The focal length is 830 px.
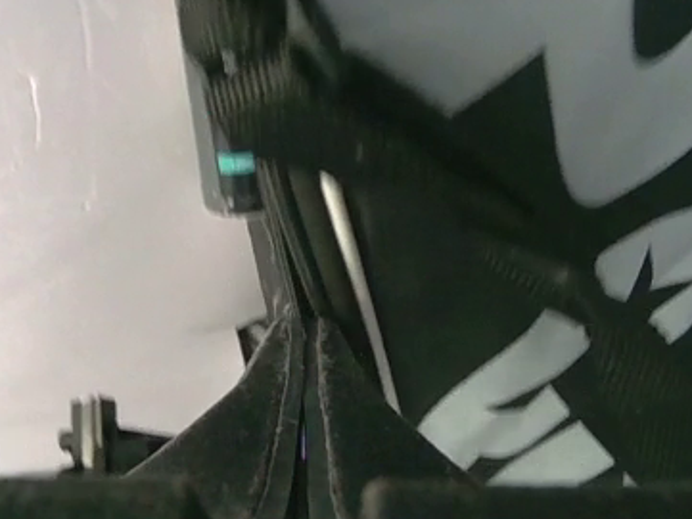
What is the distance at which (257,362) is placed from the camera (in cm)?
11.8

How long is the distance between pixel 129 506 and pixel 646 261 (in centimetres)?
18.8

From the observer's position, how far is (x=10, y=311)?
72.0cm

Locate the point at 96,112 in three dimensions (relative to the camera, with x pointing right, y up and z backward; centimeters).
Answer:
(-22.2, 13.1, -72.3)

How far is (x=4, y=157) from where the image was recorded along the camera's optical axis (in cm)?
68.9

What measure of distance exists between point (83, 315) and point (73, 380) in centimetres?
6.3

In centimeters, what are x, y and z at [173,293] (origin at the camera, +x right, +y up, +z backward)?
(-16.8, -3.3, -80.3)

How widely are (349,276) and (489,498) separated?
101 millimetres

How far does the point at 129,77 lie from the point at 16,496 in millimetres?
742

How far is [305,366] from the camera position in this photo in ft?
0.383

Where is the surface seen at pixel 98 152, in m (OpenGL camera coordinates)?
(-0.222, 0.097, -0.733)

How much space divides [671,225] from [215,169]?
0.461m

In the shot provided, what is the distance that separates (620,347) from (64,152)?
1.981 ft

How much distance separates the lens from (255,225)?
2.528 ft

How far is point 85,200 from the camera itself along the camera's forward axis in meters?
0.735

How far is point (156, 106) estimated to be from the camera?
29.58 inches

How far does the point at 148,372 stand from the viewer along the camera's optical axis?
2.650ft

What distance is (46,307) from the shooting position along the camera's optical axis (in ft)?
2.419
